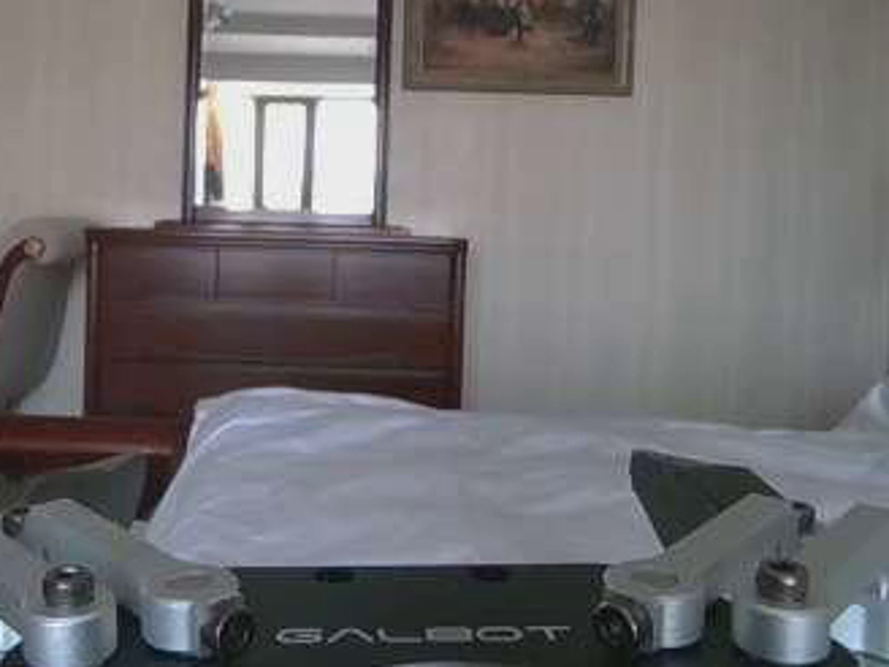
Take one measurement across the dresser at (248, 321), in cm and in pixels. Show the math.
Actual size ≈ 114.2 cm
Edge pixels: (89, 319), (463, 326)
Size in pixels = √((463 − 89)² + (326 − 319)²) = 374 px
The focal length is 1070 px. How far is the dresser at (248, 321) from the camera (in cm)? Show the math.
Depth = focal length × actual size ÷ size in pixels = 1070 × 114.2 ÷ 374 = 326.7 cm
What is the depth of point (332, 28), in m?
3.693
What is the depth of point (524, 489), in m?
1.236
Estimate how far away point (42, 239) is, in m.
2.996
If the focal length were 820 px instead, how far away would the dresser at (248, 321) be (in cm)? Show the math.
Depth = focal length × actual size ÷ size in pixels = 820 × 114.2 ÷ 374 = 250.4 cm
